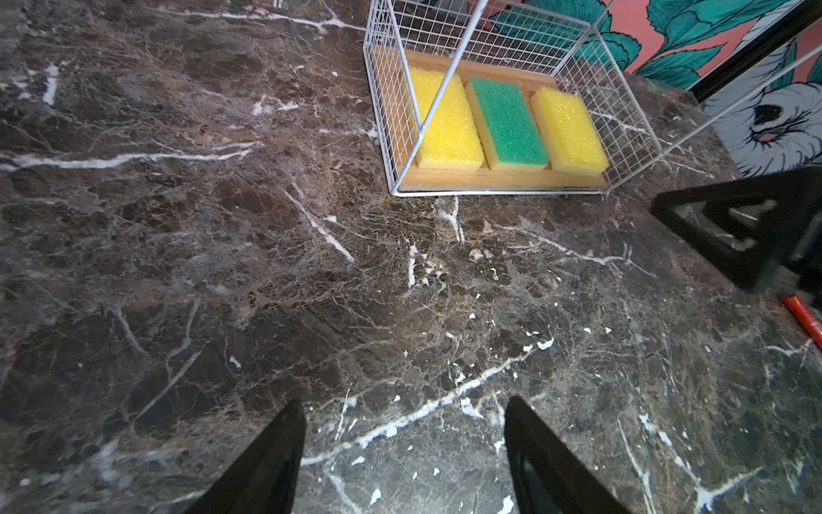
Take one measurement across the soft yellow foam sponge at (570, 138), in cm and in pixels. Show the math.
Real size ≈ 12.4 cm
Edge pixels: (554, 88), (583, 175)
Size in the image = √((583 - 554)² + (175 - 88)²) = 92 px
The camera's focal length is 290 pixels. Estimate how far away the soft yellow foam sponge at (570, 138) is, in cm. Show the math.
Depth = focal length × real size / size in the image = 290 × 12.4 / 92 = 39.1 cm
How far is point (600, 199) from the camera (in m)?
0.39
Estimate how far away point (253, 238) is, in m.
0.23
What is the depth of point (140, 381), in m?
0.18
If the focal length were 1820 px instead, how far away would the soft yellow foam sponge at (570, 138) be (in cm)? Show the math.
Depth = focal length × real size / size in the image = 1820 × 12.4 / 92 = 245.3 cm
